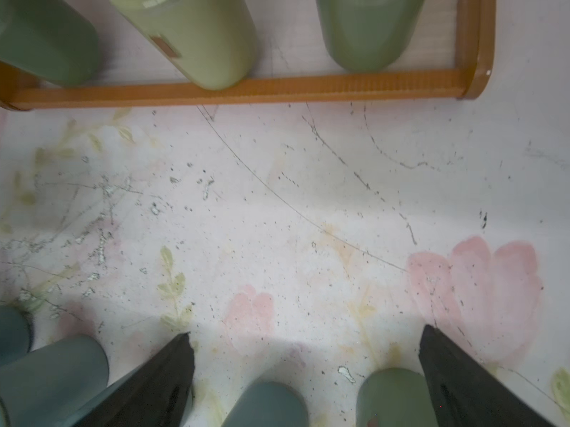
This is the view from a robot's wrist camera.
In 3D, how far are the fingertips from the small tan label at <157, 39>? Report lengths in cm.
20.3 centimetres
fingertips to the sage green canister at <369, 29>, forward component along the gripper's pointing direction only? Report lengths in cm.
12.0 centimetres
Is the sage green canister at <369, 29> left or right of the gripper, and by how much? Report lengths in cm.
3.9 centimetres to the right
